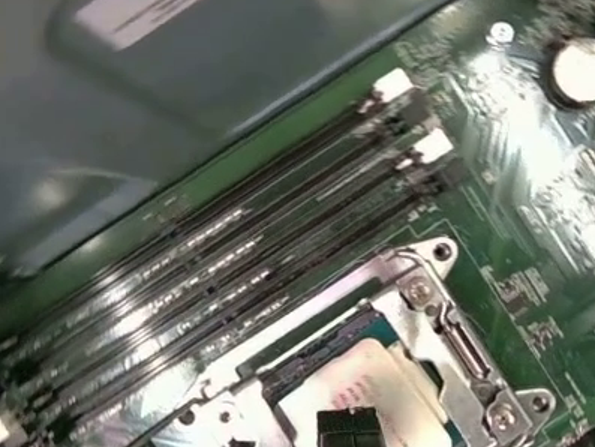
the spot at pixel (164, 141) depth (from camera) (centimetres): 14.4
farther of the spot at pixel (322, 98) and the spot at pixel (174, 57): spot at pixel (322, 98)
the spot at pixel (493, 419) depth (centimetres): 17.7
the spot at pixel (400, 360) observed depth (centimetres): 17.8
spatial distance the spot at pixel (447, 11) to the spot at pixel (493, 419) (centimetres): 12.5
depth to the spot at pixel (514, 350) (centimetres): 18.3
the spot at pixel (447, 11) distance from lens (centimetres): 18.1
